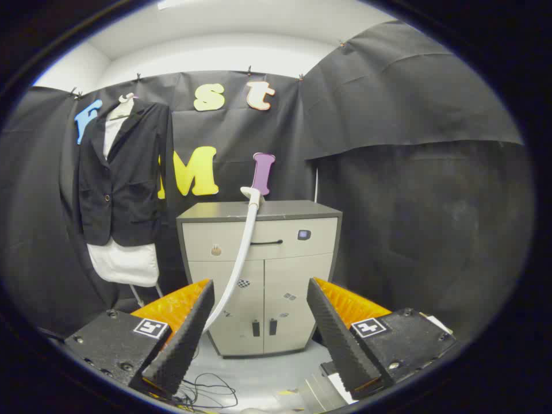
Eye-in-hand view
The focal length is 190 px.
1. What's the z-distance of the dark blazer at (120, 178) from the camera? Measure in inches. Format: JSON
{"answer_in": 18.5}
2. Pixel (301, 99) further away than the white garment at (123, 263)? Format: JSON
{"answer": true}
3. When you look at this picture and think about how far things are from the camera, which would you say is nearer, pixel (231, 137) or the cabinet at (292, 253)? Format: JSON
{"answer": "cabinet at (292, 253)"}
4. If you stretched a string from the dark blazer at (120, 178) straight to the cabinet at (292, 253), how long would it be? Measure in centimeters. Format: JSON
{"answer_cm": 67.1}
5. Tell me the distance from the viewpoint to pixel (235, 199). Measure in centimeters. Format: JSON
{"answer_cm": 106.9}
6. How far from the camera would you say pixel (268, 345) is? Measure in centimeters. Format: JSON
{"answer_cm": 64.4}
